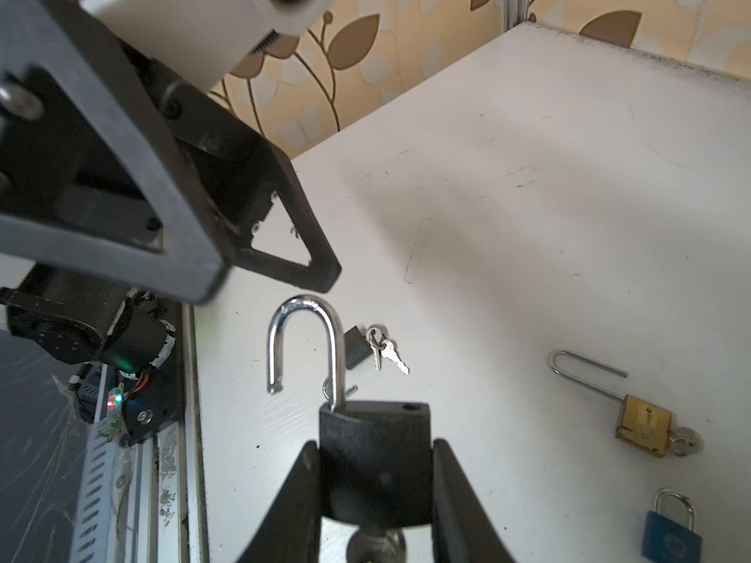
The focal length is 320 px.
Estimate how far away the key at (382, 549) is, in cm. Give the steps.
Real size: about 1.6 cm
Endpoints: (346, 549), (406, 549)
Apparent size = 406 - 346 = 60 px
Depth = focal length * real size / apparent size = 320 * 1.6 / 60 = 8.5 cm
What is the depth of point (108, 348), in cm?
33.3
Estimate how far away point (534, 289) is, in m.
0.308
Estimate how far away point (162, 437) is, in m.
0.335
